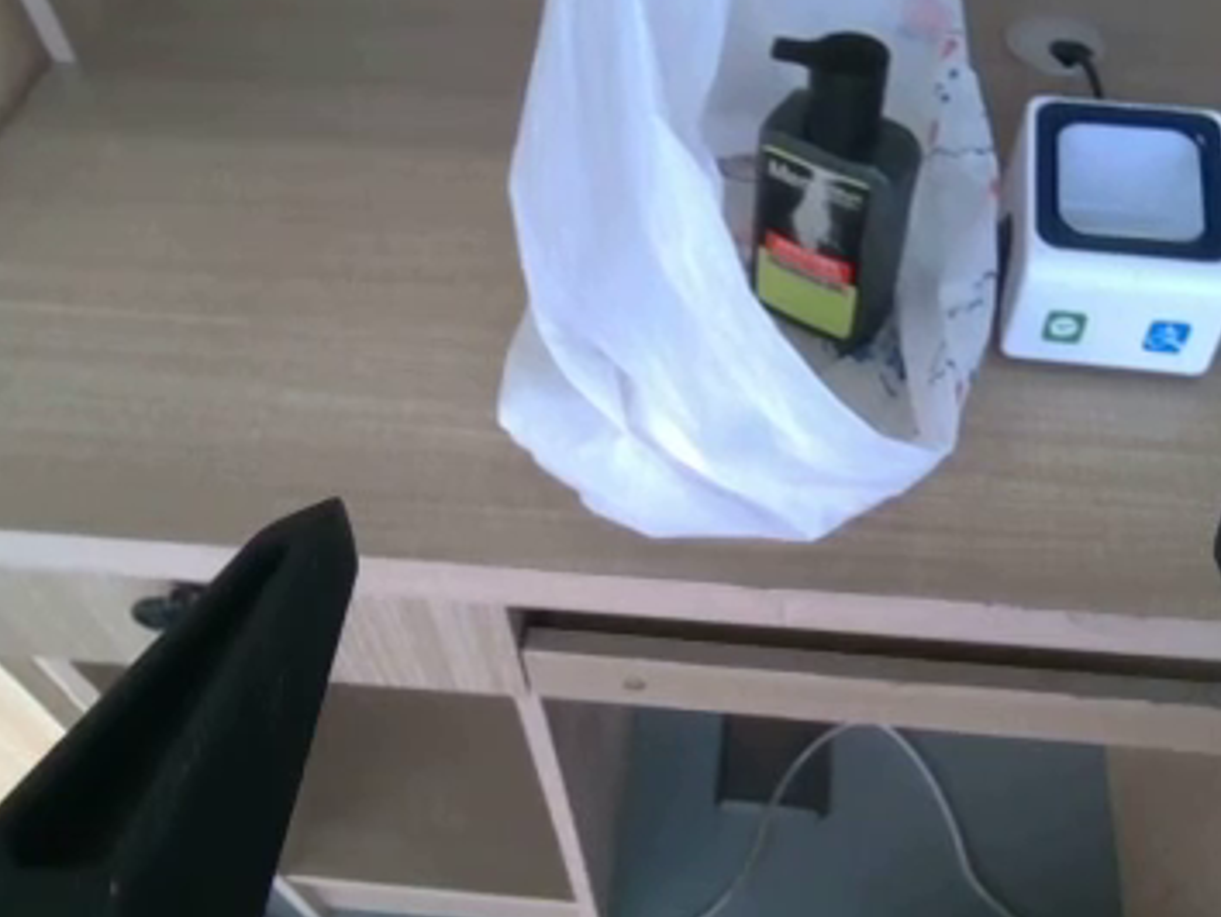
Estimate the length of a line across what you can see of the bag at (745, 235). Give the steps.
Physical size ≈ 19.9 cm
Opposite edges: (515, 222), (997, 250)
Size in pixels = sqrt((997 - 515)^2 + (250 - 222)^2) = 483 px
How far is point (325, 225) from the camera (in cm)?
56.3
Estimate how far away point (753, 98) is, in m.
0.567
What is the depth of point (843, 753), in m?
1.172
